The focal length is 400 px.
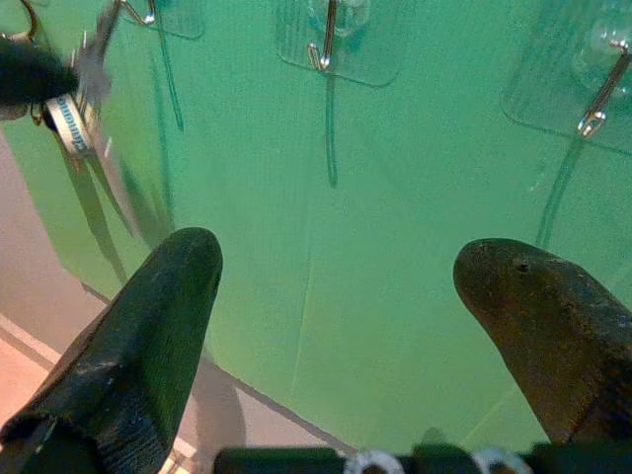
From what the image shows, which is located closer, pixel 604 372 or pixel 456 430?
pixel 604 372

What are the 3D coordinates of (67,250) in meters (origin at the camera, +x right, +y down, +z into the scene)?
(-0.242, 0.018, 0.391)

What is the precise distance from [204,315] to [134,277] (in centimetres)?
2.0

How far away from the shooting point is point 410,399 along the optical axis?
0.787 feet

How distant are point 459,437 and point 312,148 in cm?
18.8

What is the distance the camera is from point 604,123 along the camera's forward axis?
124mm

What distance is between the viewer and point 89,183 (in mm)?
293

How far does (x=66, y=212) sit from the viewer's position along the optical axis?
0.34 metres

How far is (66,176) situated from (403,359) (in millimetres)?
278

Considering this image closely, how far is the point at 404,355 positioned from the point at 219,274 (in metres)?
0.15

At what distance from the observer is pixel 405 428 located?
25.9 centimetres

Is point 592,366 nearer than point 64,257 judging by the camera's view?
Yes

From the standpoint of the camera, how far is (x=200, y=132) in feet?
0.69

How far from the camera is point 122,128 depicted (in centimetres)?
23.5

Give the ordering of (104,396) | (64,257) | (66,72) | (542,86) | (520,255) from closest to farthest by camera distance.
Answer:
(104,396) < (520,255) < (542,86) < (66,72) < (64,257)

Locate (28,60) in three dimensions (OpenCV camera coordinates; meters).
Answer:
(-0.122, -0.073, 0.171)

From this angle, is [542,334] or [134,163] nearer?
[542,334]

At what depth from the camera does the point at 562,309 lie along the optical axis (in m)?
0.07

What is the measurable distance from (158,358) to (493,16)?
0.445 ft

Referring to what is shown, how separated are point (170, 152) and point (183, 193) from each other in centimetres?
2.6

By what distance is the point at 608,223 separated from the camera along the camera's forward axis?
13.6cm

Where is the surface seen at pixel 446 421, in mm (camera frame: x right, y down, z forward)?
(76, 110, 232)

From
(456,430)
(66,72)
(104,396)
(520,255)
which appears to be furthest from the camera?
(456,430)
